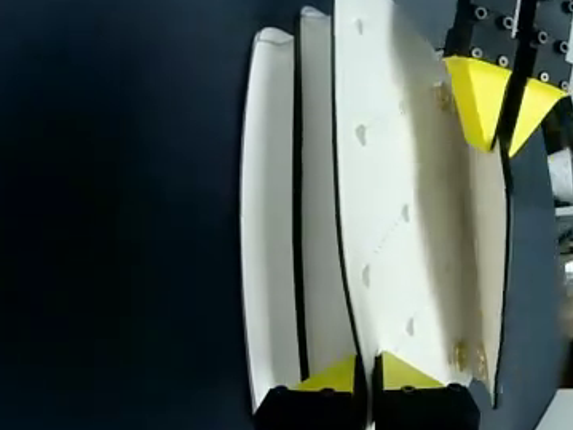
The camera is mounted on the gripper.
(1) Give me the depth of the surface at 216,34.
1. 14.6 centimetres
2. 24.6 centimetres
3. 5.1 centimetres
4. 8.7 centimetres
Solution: 1. 14.6 centimetres
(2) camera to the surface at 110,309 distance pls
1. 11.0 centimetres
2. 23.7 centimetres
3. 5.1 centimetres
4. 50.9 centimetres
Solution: 1. 11.0 centimetres
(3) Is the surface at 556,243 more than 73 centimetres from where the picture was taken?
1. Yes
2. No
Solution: 2. No
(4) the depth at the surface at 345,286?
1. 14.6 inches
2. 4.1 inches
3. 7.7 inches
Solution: 2. 4.1 inches
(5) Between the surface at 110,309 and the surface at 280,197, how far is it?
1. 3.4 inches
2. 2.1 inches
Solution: 1. 3.4 inches
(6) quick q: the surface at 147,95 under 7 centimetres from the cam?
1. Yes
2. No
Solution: 2. No
